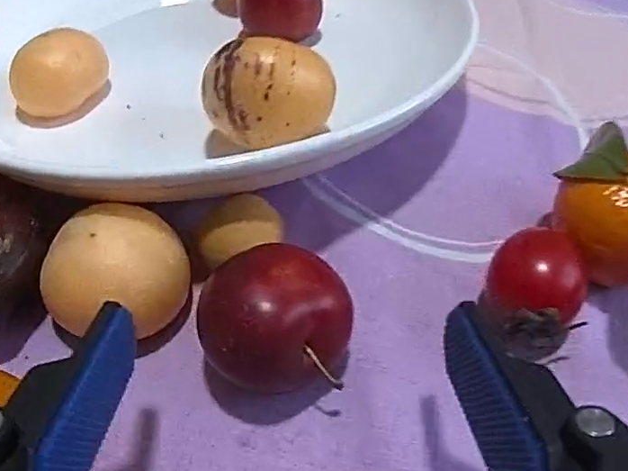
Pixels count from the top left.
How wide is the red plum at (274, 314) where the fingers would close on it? My estimate is 40 millimeters.
